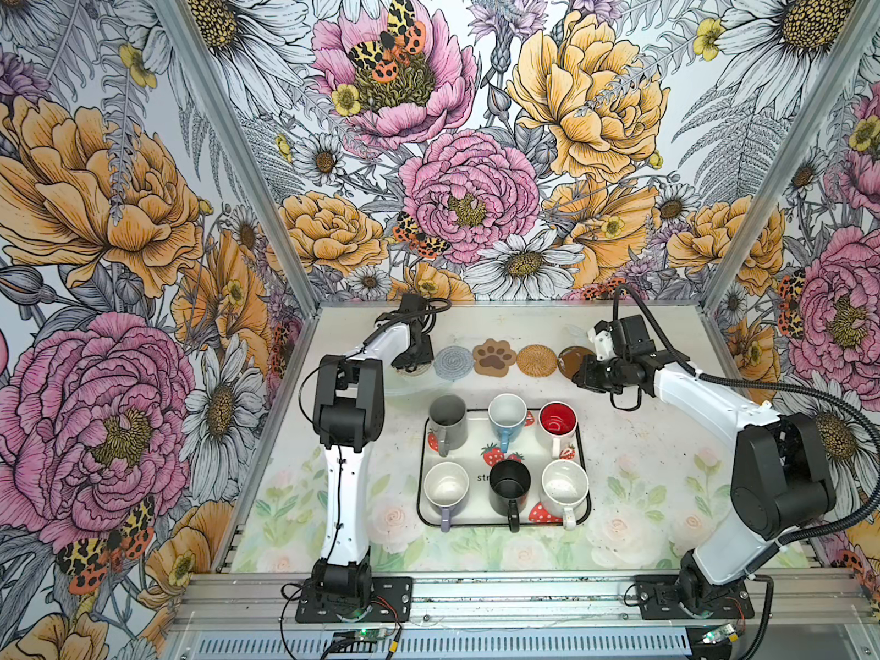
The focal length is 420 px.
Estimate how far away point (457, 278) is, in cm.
122.3
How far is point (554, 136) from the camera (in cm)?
92.2
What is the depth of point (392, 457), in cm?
93.1
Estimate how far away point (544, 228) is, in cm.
109.7
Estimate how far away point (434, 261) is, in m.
1.177
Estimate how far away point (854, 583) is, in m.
0.788
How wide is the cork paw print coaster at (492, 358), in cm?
12.2
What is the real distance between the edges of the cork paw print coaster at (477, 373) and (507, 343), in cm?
12.3
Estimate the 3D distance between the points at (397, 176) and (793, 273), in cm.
93.7
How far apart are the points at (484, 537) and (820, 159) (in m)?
1.034
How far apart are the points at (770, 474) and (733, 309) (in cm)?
82.4
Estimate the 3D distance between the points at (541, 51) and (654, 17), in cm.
21.0
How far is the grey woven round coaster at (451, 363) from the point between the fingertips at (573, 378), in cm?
33.5
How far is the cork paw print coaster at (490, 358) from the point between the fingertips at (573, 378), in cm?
26.5
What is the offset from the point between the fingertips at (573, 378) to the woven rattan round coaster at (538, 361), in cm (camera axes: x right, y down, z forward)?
-5.8, -3.0, 18.0
